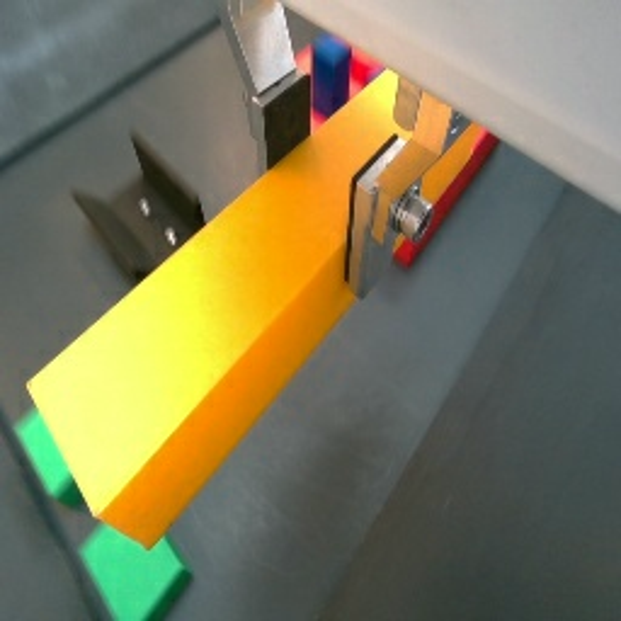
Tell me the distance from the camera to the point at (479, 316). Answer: 14.6 inches.
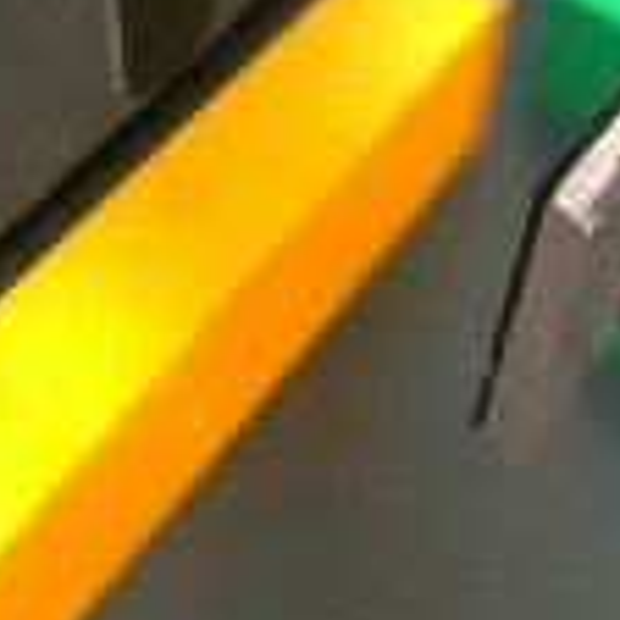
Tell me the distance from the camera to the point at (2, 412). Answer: 6.5 inches.
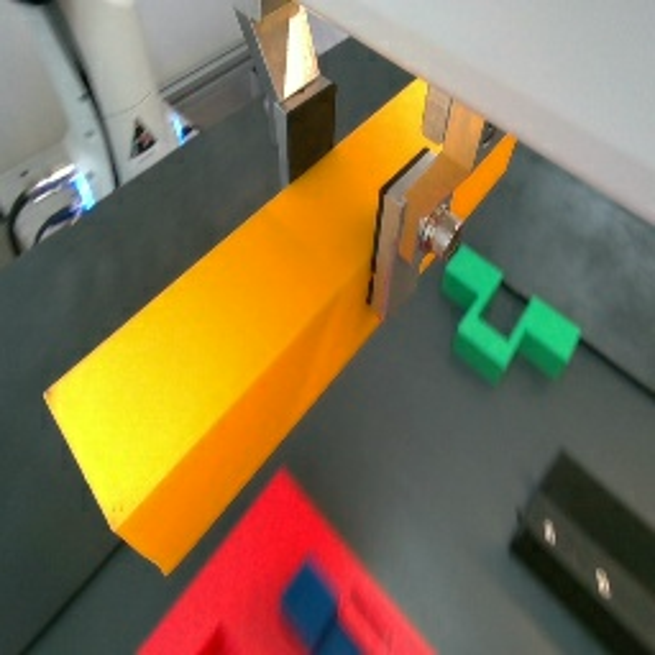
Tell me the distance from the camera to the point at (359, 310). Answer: 6.0 inches.
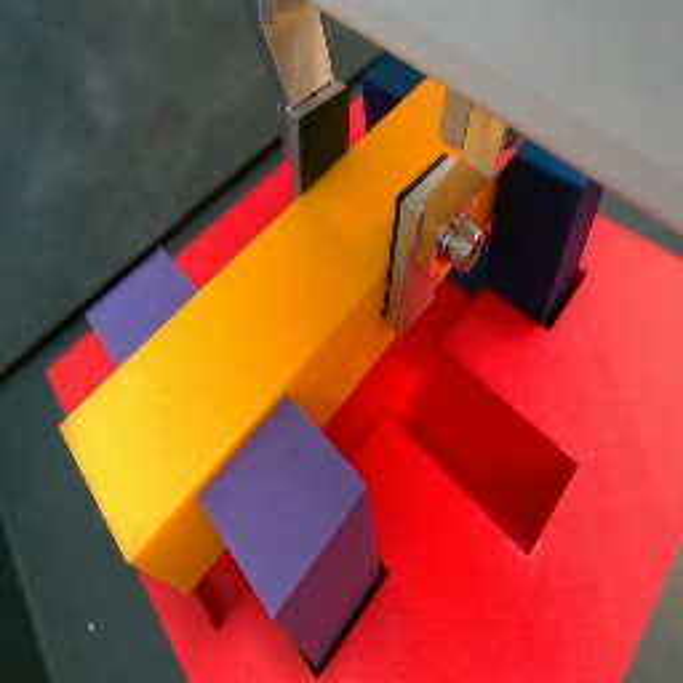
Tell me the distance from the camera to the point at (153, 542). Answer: 3.8 inches.
